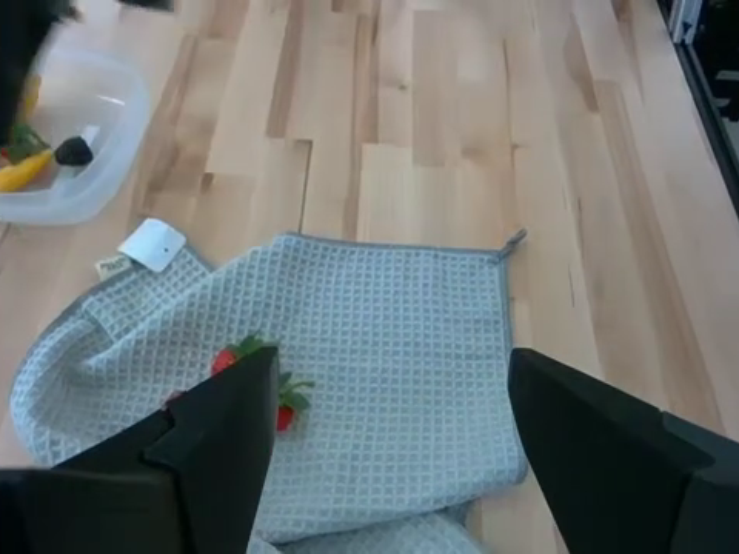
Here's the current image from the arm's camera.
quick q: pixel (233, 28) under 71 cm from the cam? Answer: Yep
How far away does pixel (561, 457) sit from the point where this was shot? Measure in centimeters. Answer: Approx. 8.5 cm
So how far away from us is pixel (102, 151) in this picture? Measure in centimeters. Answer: Approx. 40.5 cm
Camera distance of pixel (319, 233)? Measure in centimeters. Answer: Approx. 39.0 cm
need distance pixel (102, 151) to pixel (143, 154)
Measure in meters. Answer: Approx. 0.032 m
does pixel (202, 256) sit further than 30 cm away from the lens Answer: Yep
